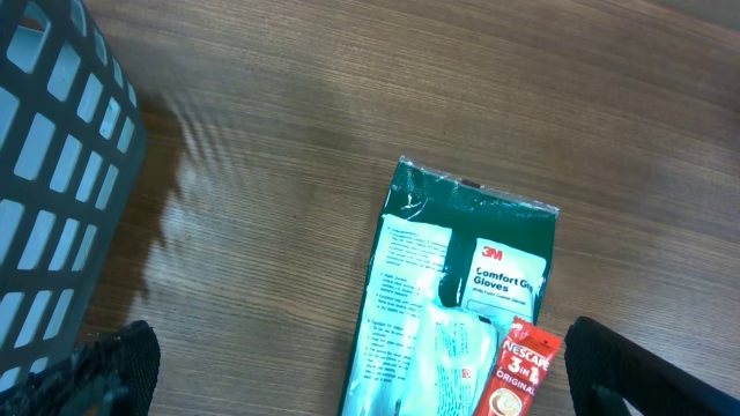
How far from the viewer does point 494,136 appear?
1.052ft

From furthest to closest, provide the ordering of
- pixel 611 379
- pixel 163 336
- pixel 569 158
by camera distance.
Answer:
pixel 569 158 > pixel 163 336 > pixel 611 379

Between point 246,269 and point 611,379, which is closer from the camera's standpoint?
point 611,379

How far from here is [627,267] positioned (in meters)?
0.31

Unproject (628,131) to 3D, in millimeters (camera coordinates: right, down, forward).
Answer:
(237, -72, 342)

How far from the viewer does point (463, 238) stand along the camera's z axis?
0.28 meters

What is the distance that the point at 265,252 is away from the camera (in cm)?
27.4

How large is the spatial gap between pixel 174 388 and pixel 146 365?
0.19 m

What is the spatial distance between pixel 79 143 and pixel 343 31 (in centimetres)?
22.0

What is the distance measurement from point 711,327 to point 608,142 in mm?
177

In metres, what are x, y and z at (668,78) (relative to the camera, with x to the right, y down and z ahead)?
(0.291, -0.128, 0.362)

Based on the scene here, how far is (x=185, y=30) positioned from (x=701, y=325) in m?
0.49

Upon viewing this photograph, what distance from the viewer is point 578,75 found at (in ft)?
1.14

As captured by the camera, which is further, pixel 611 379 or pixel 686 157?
pixel 686 157

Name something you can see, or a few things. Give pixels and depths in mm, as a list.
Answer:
- glove packet (463, 290): 275 mm

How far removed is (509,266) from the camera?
281mm

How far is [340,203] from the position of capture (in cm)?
28.9

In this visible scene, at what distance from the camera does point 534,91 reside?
0.34 m
